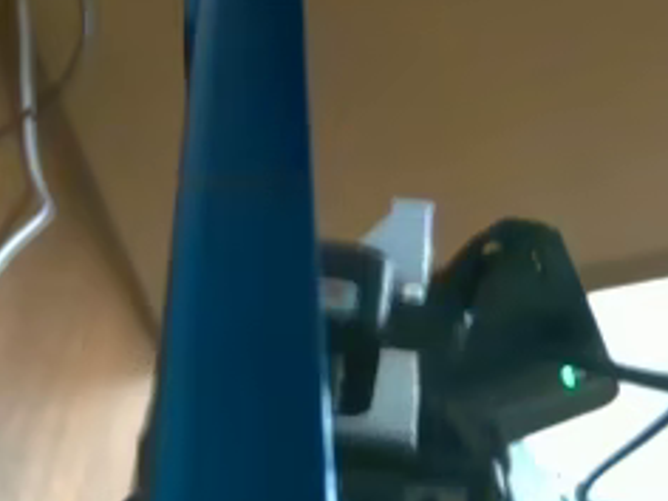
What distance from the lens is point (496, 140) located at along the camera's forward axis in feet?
3.058

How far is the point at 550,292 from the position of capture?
315mm

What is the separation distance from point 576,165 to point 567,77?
0.096 m

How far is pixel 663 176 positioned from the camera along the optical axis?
3.125 ft

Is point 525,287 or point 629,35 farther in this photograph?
point 629,35

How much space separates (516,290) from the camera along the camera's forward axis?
31.8cm

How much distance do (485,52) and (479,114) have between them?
64 millimetres

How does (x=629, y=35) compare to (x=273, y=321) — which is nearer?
(x=273, y=321)

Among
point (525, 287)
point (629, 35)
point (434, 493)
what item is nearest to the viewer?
point (434, 493)

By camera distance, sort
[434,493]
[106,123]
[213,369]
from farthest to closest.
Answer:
[106,123]
[434,493]
[213,369]

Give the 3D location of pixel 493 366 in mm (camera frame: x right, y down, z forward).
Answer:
(52, 38, 313)

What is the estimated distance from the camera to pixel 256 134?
94mm

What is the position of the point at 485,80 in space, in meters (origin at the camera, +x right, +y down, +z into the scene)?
(0.146, -0.167, 0.901)

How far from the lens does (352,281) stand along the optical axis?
0.223 metres

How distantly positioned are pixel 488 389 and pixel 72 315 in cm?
59.8

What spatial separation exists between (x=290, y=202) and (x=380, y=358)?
0.521 feet

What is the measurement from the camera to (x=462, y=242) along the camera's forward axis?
989mm

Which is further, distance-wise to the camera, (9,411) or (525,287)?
(9,411)

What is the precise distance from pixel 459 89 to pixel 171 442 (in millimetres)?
863

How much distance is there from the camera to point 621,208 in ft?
3.181

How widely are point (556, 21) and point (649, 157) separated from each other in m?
0.176

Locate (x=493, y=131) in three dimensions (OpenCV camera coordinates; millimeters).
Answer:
(158, -120, 929)

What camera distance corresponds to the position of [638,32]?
0.876 metres
